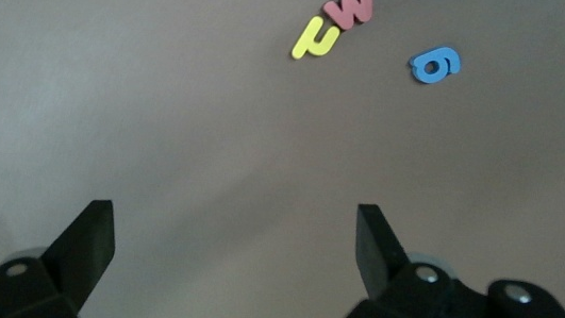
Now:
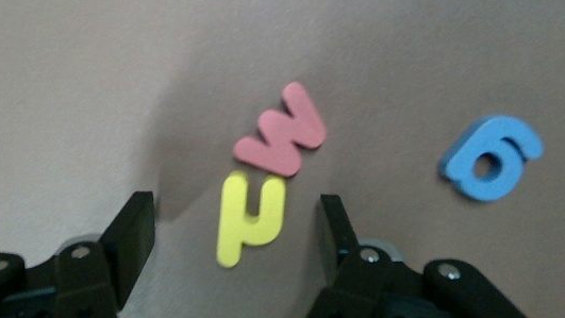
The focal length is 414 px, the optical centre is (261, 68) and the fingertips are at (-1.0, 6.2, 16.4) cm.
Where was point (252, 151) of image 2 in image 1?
[332, 10]
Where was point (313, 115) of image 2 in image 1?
[369, 6]
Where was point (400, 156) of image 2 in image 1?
[396, 46]
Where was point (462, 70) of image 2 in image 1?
[444, 20]
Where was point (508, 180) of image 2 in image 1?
[437, 76]
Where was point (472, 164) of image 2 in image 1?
[425, 63]
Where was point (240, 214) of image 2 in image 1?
[313, 36]
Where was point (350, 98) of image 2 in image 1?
[388, 7]
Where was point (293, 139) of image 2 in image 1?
[354, 13]
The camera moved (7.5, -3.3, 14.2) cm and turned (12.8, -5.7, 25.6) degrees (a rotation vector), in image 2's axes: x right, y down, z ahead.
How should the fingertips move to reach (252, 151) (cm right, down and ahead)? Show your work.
Same point in image 1: (332, 10)
Lens distortion: small
Without the rotation = (332, 10) rotated by (-12.8, 5.7, -25.6) degrees = (361, 65)
Shift in x = 361 - 252 = 109 px
Pixels from centre = 361 - 261 = 100 px
Depth = (focal length * move right - pixels from centre * move ahead) / shift = (414 * 7.5 - 100 * 14.2) / 109 = (3105 - 1420) / 109 = 1685 / 109 = 15.5 cm
Right of the camera = (x - centre x) * depth / focal length = (252 - 261) * 15.5 / 414 = -0.3 cm
Down from the camera = (y - centre y) * depth / focal length = (151 - 68) * 15.5 / 414 = 3.1 cm
From the fingertips = (right, down, depth) - fingertips = (-0.3, 3.1, 15.5) - (-1.0, 6.2, 16.4) = (0.7, -3.1, -0.9) cm
Is that point where the fingertips would close? no
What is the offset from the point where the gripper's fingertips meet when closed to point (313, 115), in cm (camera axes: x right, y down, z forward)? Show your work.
Same point in image 1: (369, 6)
Lens distortion: small
Without the rotation = (369, 6) rotated by (-12.8, 5.7, -25.6) degrees = (393, 46)
Shift in x = 393 - 313 = 80 px
Pixels from centre = 393 - 261 = 132 px
Depth = (focal length * move right - pixels from centre * move ahead) / shift = (414 * 7.5 - 132 * 14.2) / 80 = (3105 - 1874.4) / 80 = 1230.6 / 80 = 15.4 cm
Right of the camera = (x - centre x) * depth / focal length = (313 - 261) * 15.4 / 414 = 1.9 cm
Down from the camera = (y - centre y) * depth / focal length = (115 - 68) * 15.4 / 414 = 1.7 cm
From the fingertips = (right, down, depth) - fingertips = (1.9, 1.7, 15.4) - (-1.0, 6.2, 16.4) = (2.9, -4.5, -1.0) cm
Is that point where the fingertips would close? no
